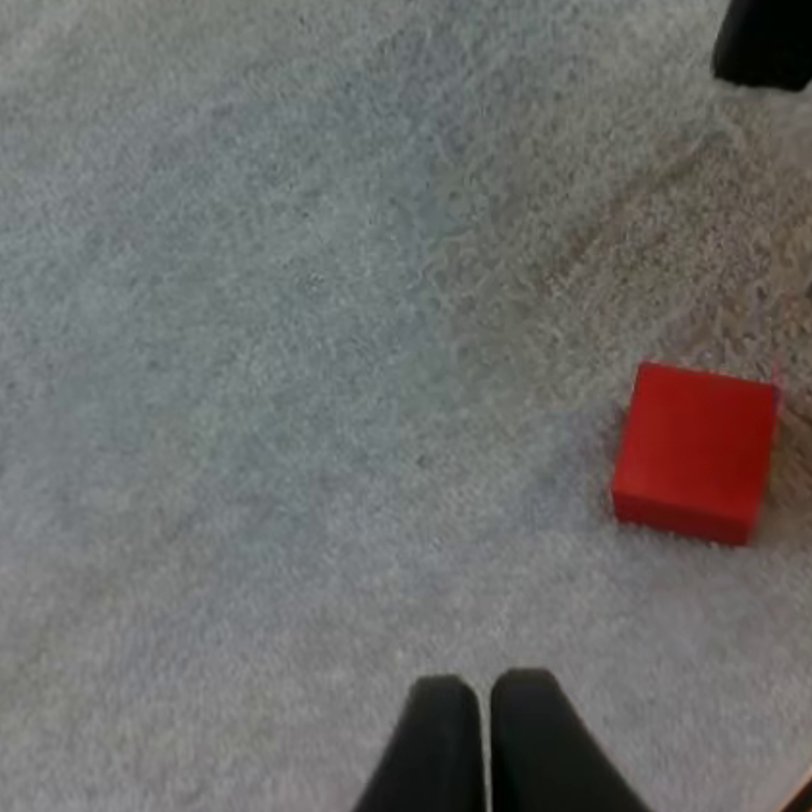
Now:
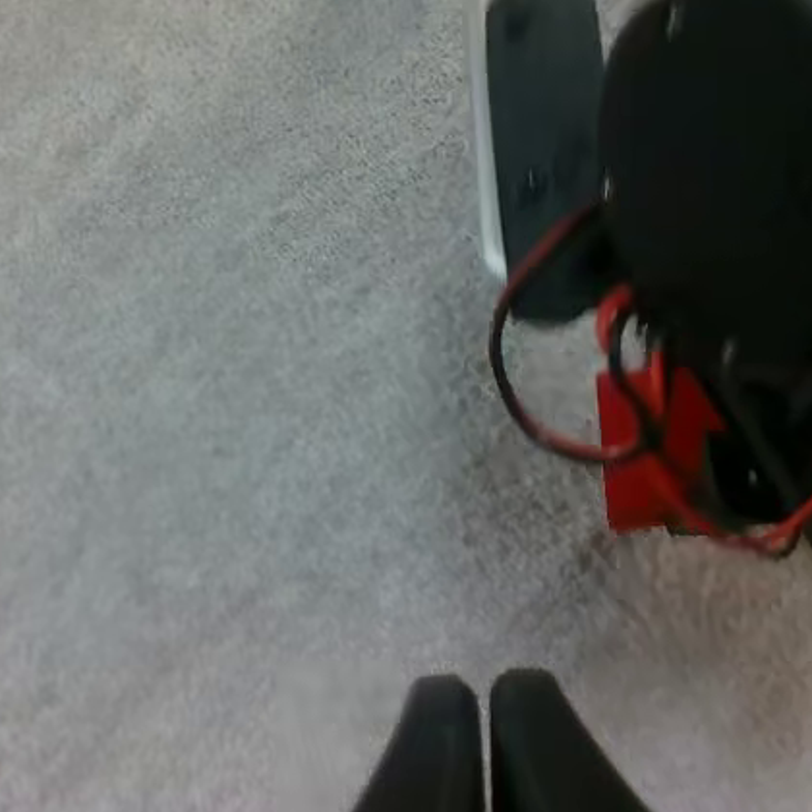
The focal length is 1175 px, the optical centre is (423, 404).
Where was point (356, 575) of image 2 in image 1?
[302, 498]
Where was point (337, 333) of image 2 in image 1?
[284, 238]
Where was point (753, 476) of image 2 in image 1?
moved
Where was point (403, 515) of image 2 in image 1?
[353, 435]
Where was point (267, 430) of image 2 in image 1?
[207, 342]
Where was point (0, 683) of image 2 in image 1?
out of view
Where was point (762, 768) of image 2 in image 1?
[729, 703]
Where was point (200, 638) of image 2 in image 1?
[132, 564]
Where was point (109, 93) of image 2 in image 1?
out of view
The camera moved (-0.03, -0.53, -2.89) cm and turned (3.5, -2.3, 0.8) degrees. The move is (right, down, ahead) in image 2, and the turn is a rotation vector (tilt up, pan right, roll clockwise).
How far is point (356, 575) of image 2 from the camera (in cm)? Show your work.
In image 1: (302, 498)
Lens distortion: small
With the camera's turn undone = (302, 498) rotated by (-3.5, 2.3, -0.8) degrees = (351, 572)
Parallax in x = 351 − 356 = -5 px, too small to triangulate
Depth by eye ≈ 40.8 cm
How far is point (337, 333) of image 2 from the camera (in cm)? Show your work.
In image 1: (284, 238)
Lens distortion: small
With the camera's turn undone = (284, 238) rotated by (-3.5, 2.3, -0.8) degrees = (331, 313)
Parallax in y = 313 − 333 = -20 px
Pixels from centre = 313 − 404 = -91 px
Depth = (focal length × move down − pixels from centre × move ahead) / parallax = (1175 × (-0.53) − (-91) × (-2.89)) / (-20) = (-622.75 − 262.99) / (-20) = -885.74 / (-20) = 44.3 cm
